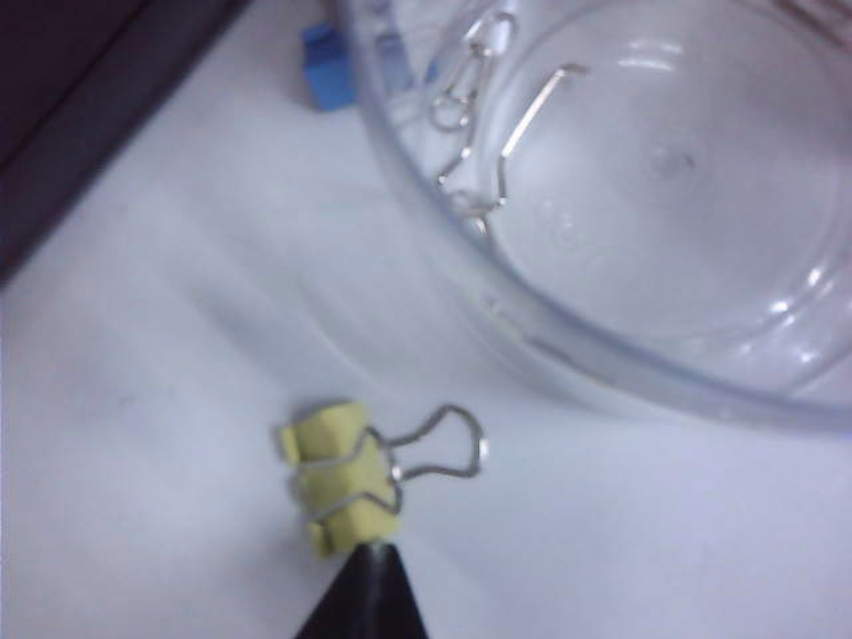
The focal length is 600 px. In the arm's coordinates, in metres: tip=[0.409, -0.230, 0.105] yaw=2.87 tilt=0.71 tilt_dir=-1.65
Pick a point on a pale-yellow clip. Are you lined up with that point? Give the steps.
Pale-yellow clip: pixel (344, 474)
Where the gripper would land, going straight down: (408, 539)
Gap right in the picture ≈ -0.012 m
Gap up in the picture ≈ 0.012 m
Picture right, in the arm's axes = (cos(yaw), sin(yaw)) = (cos(2.87), sin(2.87)) = (-0.963, 0.268)
Picture up, in the arm's axes = (-sin(yaw), cos(yaw)) = (-0.268, -0.963)
Move = gap right × picture right + gap up × picture up = -0.012 × (-0.963, 0.268) + 0.012 × (-0.268, -0.963) = (0.008, -0.015) m
Goal = tip + move = (0.409, -0.230) + (0.008, -0.015) = (0.417, -0.245) m
Distance to move = √(0.008² + (-0.015)²) = 0.017 m
Lined up (within 0.02 m)? 0.017 < 0.02, so yes
